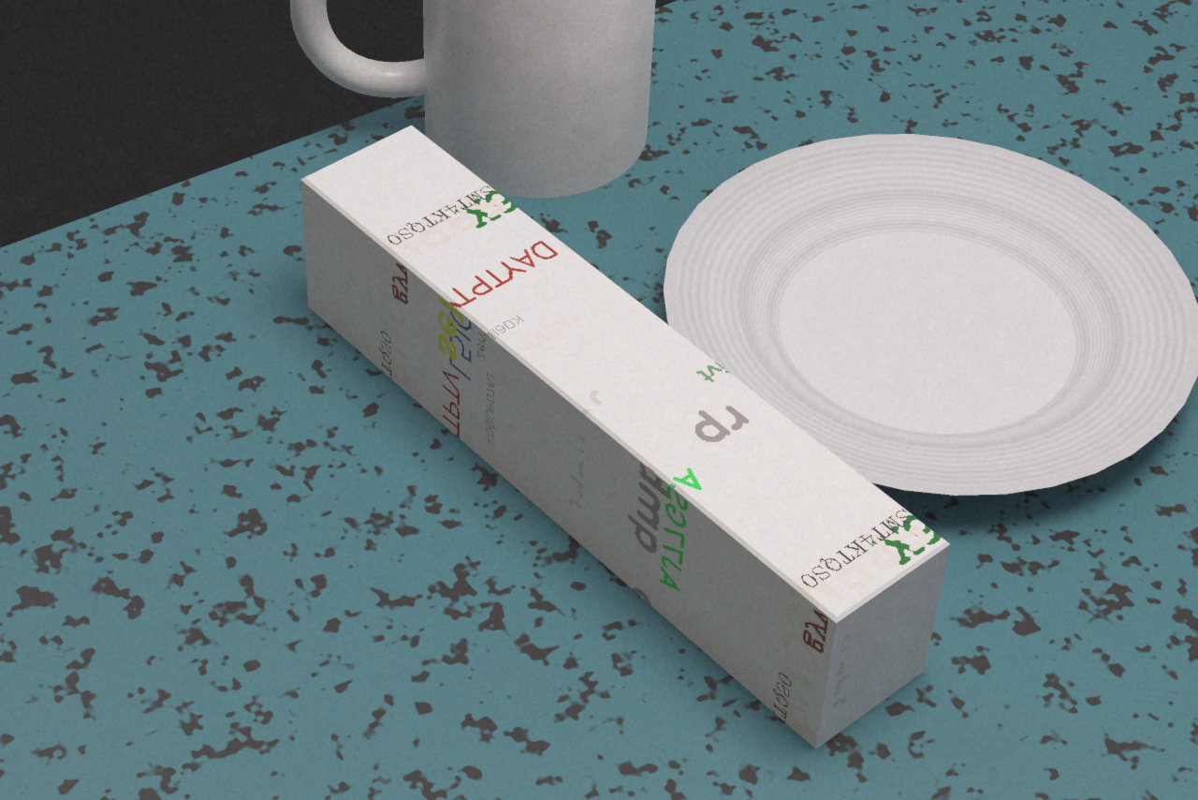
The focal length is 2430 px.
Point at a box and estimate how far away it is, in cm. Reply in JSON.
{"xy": [625, 434], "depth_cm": 55.8}
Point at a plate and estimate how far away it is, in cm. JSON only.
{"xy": [939, 310], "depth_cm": 65.5}
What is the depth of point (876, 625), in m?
0.536
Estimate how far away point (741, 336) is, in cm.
63.5
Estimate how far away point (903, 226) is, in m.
0.678
